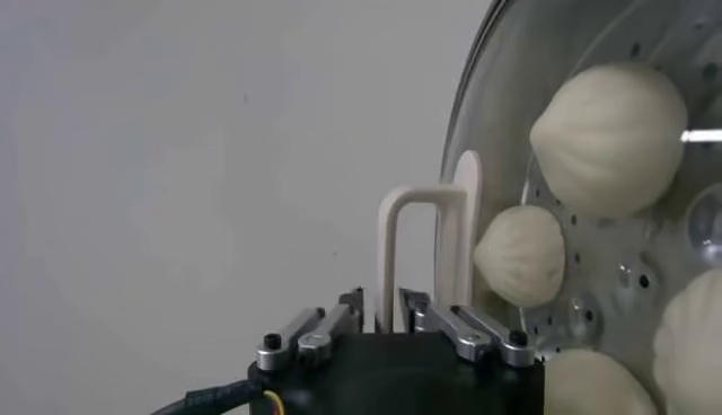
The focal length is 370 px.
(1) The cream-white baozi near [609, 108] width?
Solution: 6.7 cm.
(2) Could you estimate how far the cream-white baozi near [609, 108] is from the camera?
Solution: 16.9 cm.
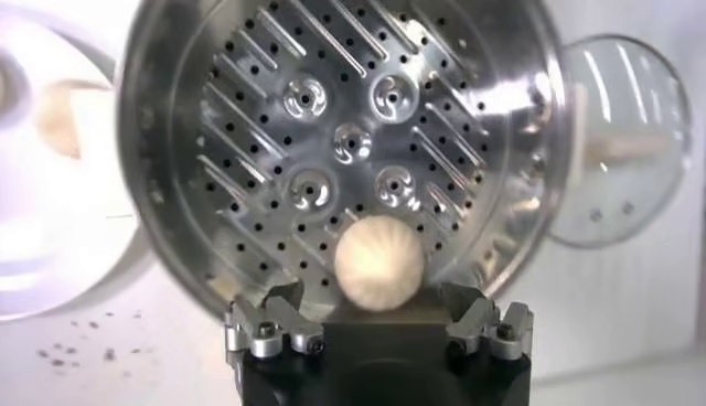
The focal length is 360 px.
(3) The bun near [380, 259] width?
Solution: 7.2 cm.
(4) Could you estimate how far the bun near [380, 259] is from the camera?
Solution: 27.4 cm.
